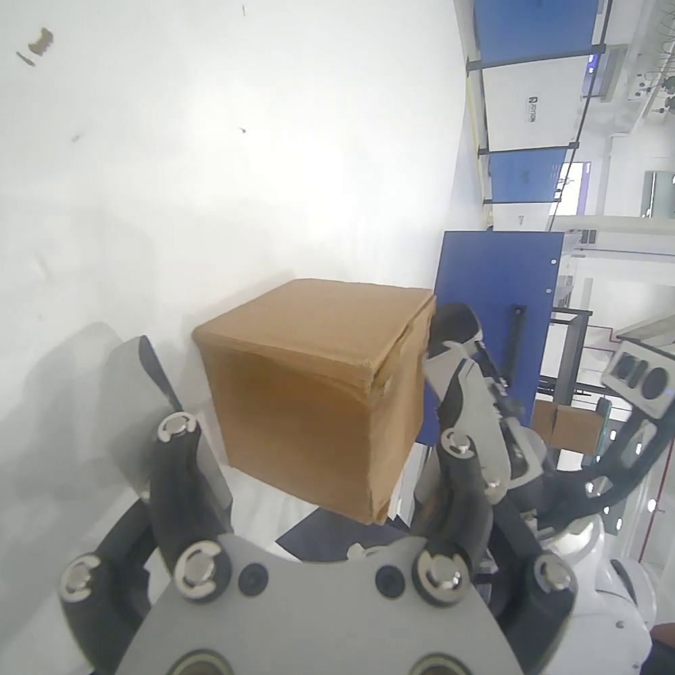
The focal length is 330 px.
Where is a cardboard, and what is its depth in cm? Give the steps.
Pixel: (565, 427)
Endpoints: (561, 448), (570, 406)
Apparent size = √((570 - 561)² + (448 - 406)²) = 43 px
True size ≈ 8.6 cm
Distance = focal length · true size / apparent size = 330 · 8.6 / 43 = 66.0 cm
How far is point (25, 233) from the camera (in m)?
0.081
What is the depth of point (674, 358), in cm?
15.5
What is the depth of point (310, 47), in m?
0.167
